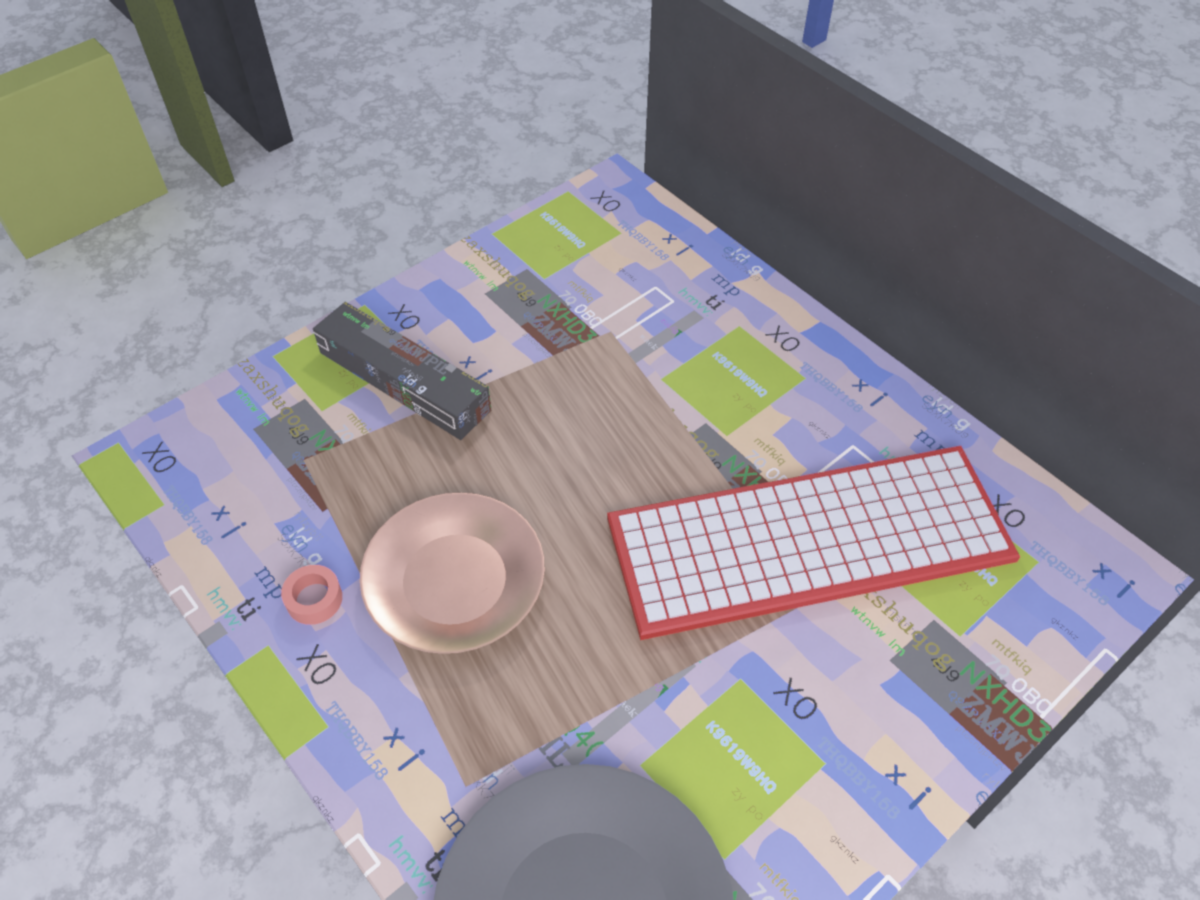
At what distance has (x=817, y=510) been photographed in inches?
39.16

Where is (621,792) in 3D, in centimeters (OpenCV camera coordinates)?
(1.7, 27.0, 83.7)

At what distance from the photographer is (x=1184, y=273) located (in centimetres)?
241.7

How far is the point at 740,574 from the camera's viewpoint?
954 millimetres

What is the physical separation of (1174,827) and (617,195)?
132.9 centimetres

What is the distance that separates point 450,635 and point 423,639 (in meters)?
0.02

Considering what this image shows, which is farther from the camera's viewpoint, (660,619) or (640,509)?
(640,509)

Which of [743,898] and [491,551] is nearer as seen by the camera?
[743,898]

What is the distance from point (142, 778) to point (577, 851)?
117.7 cm

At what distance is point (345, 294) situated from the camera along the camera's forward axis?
7.776 feet

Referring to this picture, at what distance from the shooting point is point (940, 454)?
103.7 centimetres

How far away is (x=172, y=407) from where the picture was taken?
3.568 feet

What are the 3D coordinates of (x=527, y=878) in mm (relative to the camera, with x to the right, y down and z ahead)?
(-55, 327, 812)

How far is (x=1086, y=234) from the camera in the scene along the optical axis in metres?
0.94

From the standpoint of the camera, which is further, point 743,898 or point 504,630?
point 504,630

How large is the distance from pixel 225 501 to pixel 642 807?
1.614 ft

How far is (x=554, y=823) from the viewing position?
833 mm
